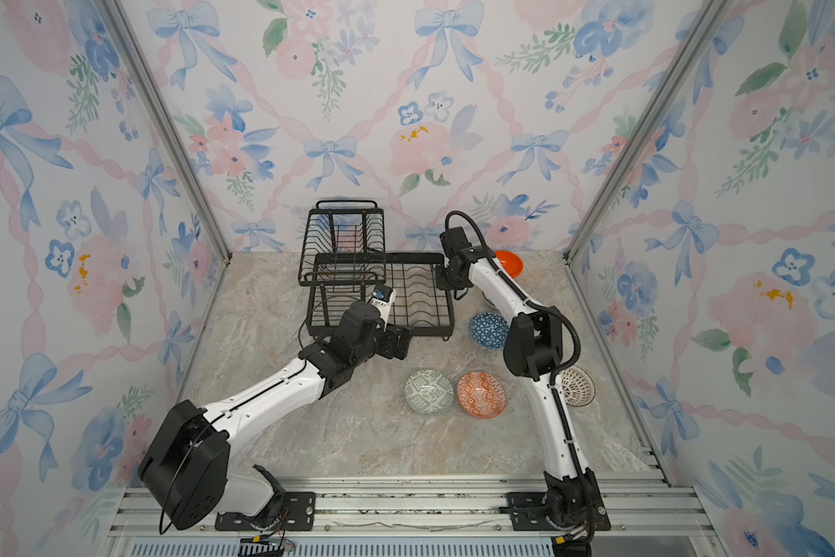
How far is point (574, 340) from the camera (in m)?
0.581
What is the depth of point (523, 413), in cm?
89.0
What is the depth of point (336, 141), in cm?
96.6
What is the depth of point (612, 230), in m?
1.055
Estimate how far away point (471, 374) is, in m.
0.899
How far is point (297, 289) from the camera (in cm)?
113.1
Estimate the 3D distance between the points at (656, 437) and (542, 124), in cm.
83.3
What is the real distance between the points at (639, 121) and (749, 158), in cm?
30.1
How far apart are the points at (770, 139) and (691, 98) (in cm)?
22.3
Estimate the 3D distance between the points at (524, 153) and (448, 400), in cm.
68.5
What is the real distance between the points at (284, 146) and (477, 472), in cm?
93.7
